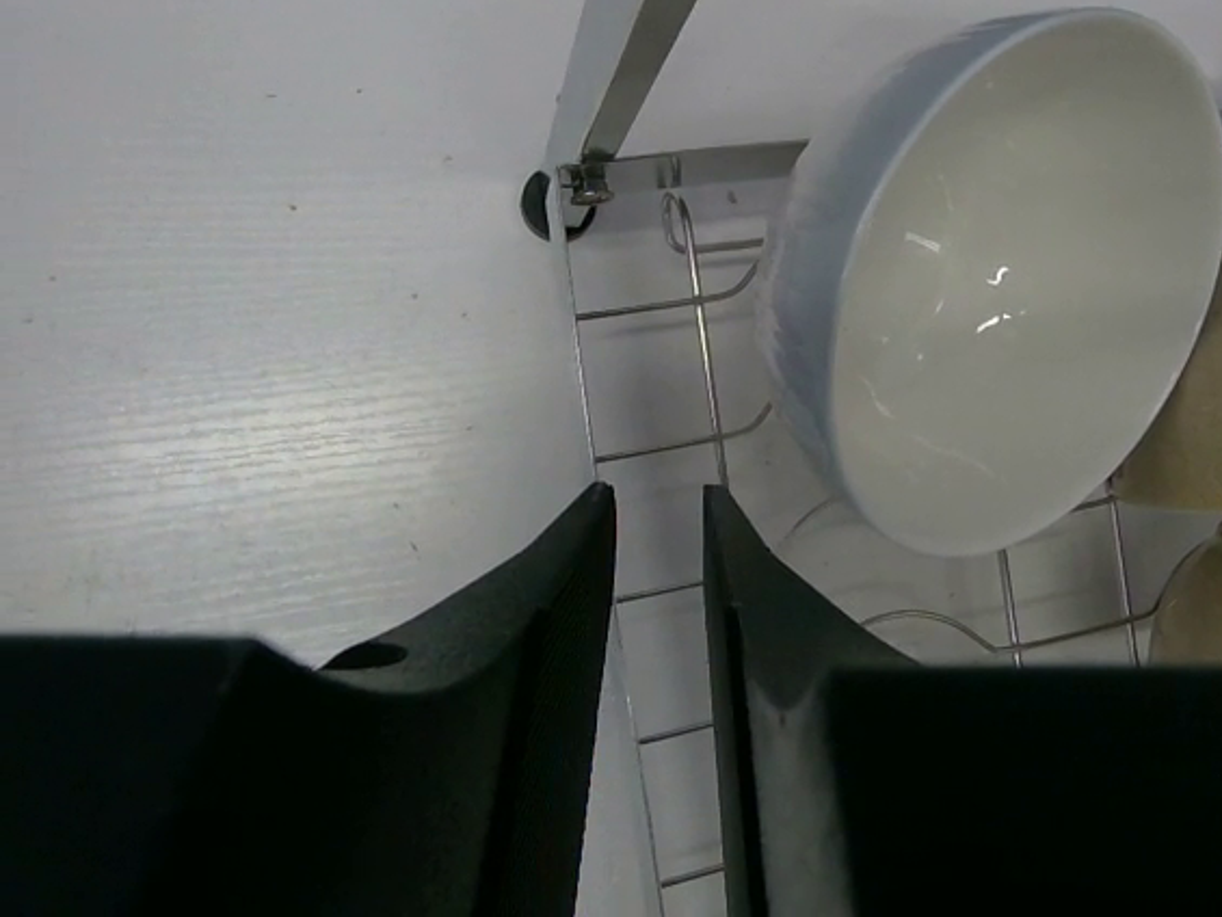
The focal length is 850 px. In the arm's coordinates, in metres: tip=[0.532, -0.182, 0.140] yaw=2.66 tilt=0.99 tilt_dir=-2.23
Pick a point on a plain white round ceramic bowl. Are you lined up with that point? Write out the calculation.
Plain white round ceramic bowl: at (991, 251)
Spot straight below the gripper: (574, 491)
Error right in the picture ~ 0.097 m
Error up in the picture ~ 0.063 m
Picture right, in the arm's axes = (cos(yaw), sin(yaw)) = (cos(2.66), sin(2.66)) = (-0.886, 0.463)
Picture up, in the arm's axes = (-sin(yaw), cos(yaw)) = (-0.463, -0.886)
Move = error right * picture right + error up * picture up = 0.097 * (-0.886, 0.463) + 0.063 * (-0.463, -0.886) = (-0.115, -0.011) m
Target = tip + move = (0.532, -0.182) + (-0.115, -0.011) = (0.417, -0.193) m
Distance to move = sqrt((-0.115)**2 + (-0.011)**2) = 0.116 m
Lined up (within 0.02 m)? 0.116 >= 0.02, so no
